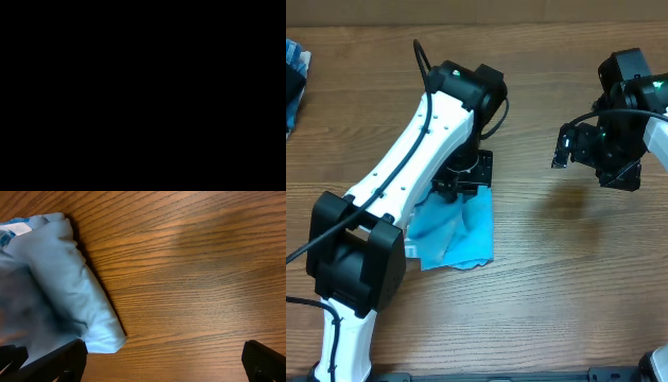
**tool tip to the shirt at (66, 286), distance please
Use m.**
0.207

